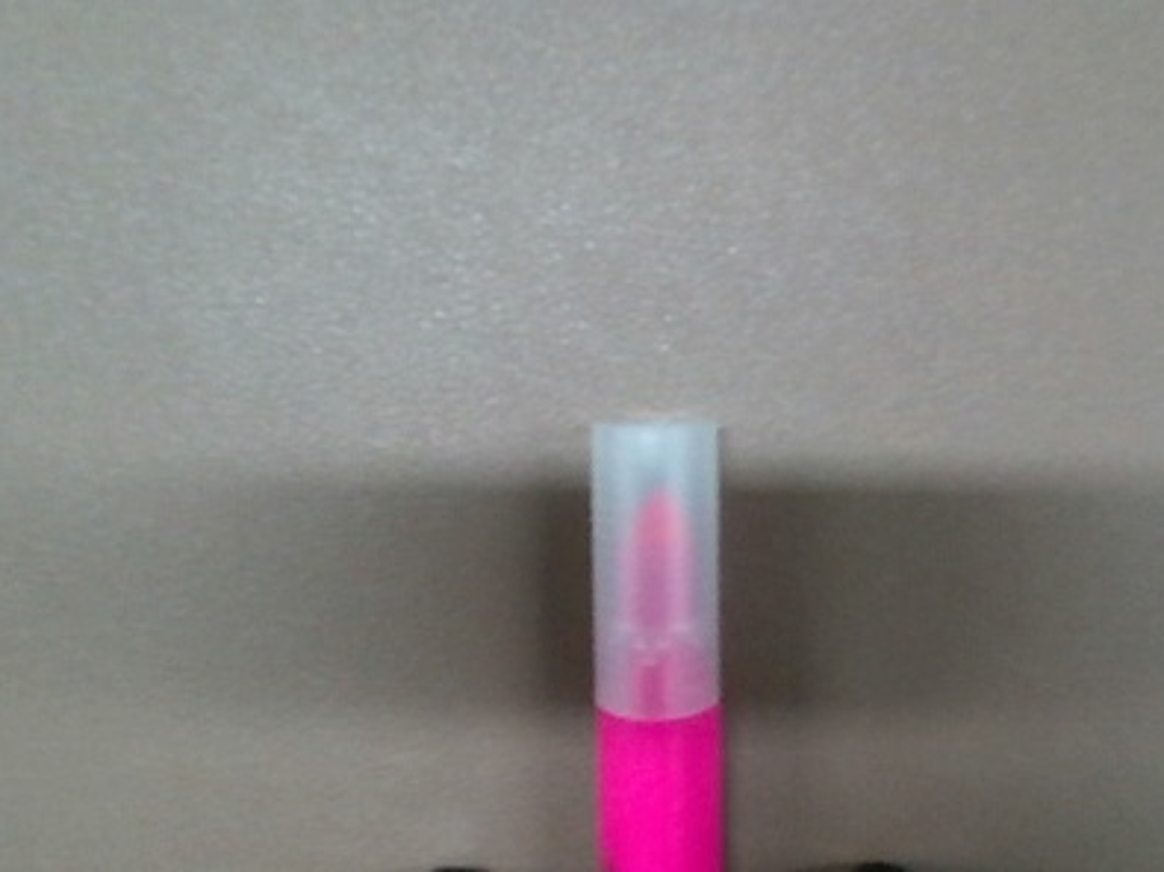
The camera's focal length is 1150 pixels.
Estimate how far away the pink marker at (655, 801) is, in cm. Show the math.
Physical size ≈ 1.5 cm
Endpoints: (600, 802), (723, 800)
Apparent size = √((723 - 600)² + (802 - 800)²) = 123 px
Distance from the camera = focal length · physical size / apparent size = 1150 · 1.5 / 123 = 14.0 cm
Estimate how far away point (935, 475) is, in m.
0.14
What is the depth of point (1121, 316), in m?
0.14
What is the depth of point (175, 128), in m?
0.13
